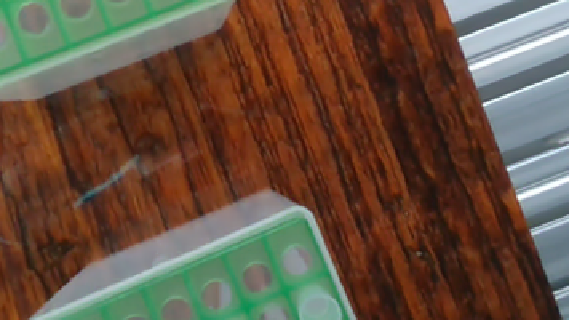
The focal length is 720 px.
For this image, is the surface at (286, 130) less than 300 mm away from the camera?
Answer: No
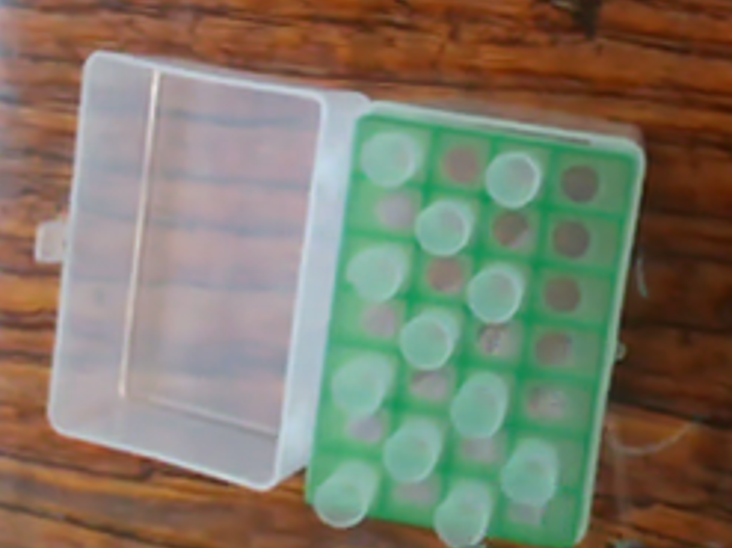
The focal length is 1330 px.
For this image, is the surface at (318, 205) less than 580 mm away from the camera?
Answer: Yes
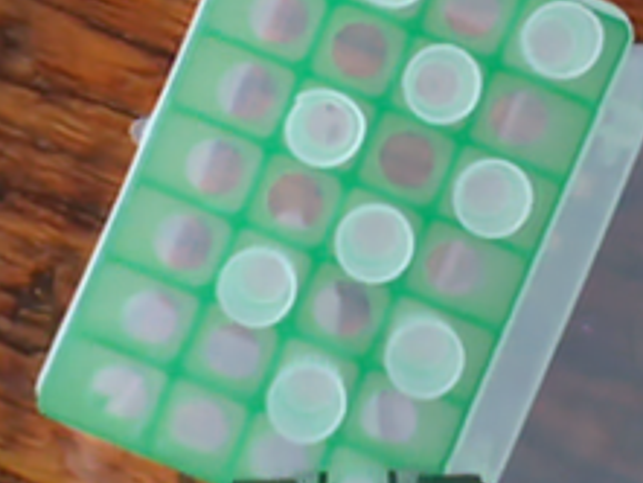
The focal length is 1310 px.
For this image, is the surface at (411, 190) less than 100 mm away from the camera?
Answer: No
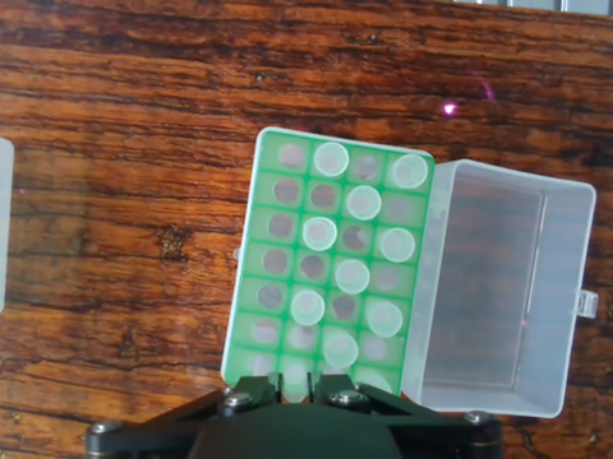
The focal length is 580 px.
For this image, is the surface at (524, 162) less than 200 mm away from the camera?
Answer: No
